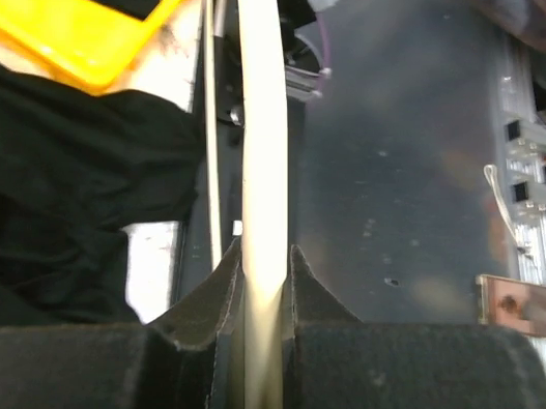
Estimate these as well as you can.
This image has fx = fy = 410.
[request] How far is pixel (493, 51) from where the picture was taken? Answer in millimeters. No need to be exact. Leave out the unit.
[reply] 708
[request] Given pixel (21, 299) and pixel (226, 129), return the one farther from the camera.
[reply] pixel (226, 129)
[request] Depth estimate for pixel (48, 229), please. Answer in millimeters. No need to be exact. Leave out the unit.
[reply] 332
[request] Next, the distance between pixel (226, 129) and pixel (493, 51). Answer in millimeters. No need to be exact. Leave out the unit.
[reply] 550
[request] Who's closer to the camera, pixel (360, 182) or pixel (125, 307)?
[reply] pixel (125, 307)
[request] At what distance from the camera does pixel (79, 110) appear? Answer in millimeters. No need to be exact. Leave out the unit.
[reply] 374
